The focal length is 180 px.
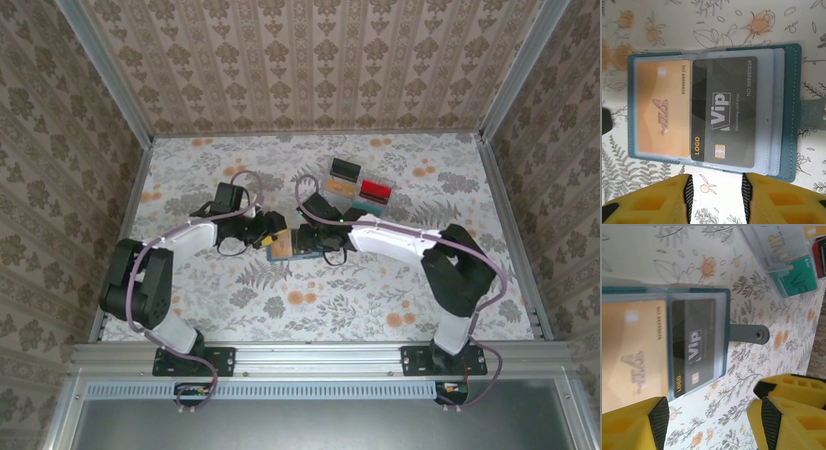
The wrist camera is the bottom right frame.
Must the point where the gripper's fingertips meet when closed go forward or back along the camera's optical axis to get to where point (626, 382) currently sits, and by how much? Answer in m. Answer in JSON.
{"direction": "forward", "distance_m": 0.029}

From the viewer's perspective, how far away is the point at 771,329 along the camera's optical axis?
0.32m

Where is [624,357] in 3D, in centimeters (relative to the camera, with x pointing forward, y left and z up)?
(11.8, 5.8, -1.3)

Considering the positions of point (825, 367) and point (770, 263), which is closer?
point (770, 263)

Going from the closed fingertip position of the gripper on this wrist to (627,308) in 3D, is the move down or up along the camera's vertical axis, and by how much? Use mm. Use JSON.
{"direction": "up", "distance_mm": 53}

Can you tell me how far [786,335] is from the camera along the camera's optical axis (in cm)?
39.8

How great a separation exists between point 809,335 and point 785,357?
197 millimetres

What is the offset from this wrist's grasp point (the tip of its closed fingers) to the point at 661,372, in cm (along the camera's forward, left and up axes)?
(5.0, 4.3, 0.7)

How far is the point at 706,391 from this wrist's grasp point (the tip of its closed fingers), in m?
0.13

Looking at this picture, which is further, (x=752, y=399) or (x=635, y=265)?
(x=752, y=399)

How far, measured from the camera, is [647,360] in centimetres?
13.2

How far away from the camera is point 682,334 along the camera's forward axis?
152mm

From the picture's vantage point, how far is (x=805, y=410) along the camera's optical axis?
0.235ft

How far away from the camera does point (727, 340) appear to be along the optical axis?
0.21m

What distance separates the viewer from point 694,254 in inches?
6.21

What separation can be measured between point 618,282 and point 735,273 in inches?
5.23

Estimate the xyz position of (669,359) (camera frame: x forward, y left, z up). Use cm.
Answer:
(14.7, 3.6, -1.7)

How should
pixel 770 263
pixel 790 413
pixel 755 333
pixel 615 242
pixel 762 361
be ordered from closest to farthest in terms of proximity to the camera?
pixel 790 413 → pixel 615 242 → pixel 755 333 → pixel 770 263 → pixel 762 361

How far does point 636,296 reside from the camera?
11.5cm

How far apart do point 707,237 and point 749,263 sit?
79 mm

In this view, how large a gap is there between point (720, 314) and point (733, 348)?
69 mm

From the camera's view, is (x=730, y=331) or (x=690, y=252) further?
(x=730, y=331)

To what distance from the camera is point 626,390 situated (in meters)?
0.12

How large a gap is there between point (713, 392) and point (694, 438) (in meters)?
0.06

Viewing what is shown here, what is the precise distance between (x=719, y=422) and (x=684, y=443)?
0.212 feet

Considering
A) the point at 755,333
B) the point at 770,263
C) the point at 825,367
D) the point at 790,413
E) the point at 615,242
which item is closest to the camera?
the point at 790,413

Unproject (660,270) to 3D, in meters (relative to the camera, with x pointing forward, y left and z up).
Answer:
(0.137, 0.041, 0.051)
